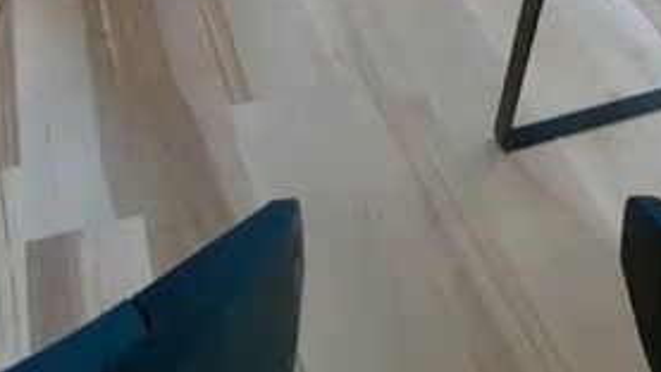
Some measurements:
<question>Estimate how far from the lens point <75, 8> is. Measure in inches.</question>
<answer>Roughly 15.6 inches from the viewpoint.</answer>
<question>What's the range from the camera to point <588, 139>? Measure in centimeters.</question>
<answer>It's about 34.0 centimeters away.</answer>
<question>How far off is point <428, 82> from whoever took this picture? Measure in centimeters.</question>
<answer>That's 36.3 centimeters.</answer>
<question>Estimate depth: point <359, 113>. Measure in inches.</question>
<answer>Somewhere near 13.8 inches.</answer>
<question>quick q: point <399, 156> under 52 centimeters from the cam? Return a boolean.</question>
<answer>true</answer>
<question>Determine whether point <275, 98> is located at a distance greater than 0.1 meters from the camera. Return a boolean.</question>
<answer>true</answer>
